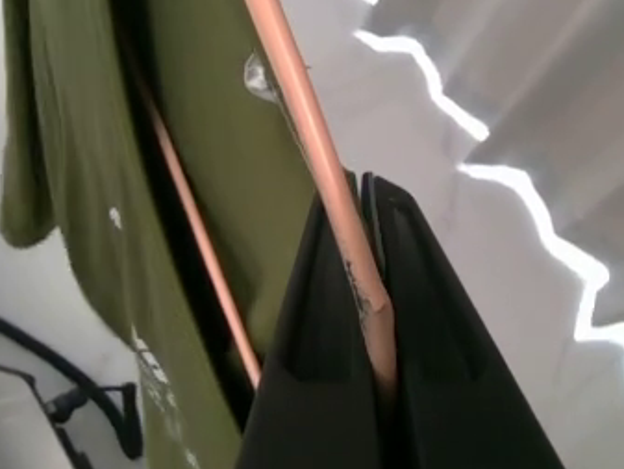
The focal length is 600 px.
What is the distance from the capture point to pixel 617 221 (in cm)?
116.0

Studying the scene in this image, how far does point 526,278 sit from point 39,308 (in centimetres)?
94.1

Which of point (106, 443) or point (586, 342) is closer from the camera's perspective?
point (106, 443)

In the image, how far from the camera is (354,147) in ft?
4.264

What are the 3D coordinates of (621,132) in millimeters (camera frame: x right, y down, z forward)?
(564, -187, 1077)

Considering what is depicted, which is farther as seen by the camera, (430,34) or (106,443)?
(430,34)

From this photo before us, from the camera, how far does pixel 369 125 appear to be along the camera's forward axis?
4.358 feet

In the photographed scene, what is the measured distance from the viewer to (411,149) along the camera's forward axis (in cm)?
132.5

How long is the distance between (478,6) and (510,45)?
4.30 inches

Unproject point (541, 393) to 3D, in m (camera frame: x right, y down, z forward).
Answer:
(0.438, 0.302, 1.148)

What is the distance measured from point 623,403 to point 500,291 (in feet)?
1.023

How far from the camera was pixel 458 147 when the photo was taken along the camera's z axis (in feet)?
4.427

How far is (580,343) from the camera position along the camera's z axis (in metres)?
1.205

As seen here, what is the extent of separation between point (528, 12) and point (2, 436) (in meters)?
1.113

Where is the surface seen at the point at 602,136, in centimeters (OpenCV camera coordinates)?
(54.7, -18.6, 111.2)

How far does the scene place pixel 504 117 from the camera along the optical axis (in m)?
1.270

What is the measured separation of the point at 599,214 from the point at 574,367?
12.13 inches

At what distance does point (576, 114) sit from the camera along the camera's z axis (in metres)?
1.140

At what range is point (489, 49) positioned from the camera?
1251mm

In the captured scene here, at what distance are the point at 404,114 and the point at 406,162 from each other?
0.427ft
